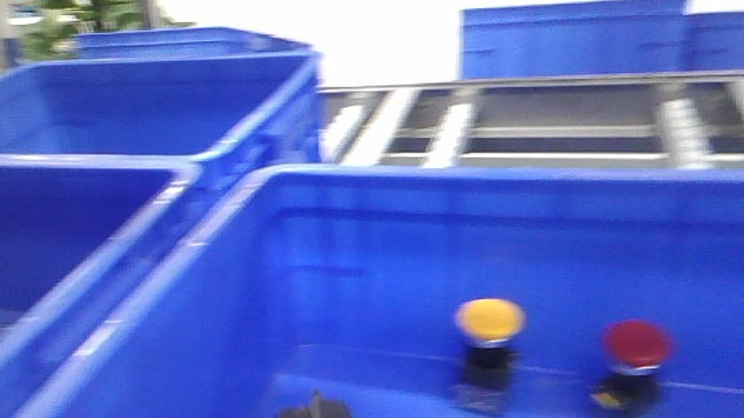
If I'm looking into the lens and want the yellow button at column 488, row 320 moved next to the red button at column 638, row 342, do I move it to my right or left?

left

If the crate at column 616, row 35 were slid sideways to the farther side edge of the photo, which edge would it reach, right or left?

left

If the robot turned its wrist camera as little as possible so that the yellow button at column 488, row 320 ended up dead centre, would it turn right or left?

right

In standard image coordinates, is the x value of the red button at column 638, row 342 greater than half the image width?

yes

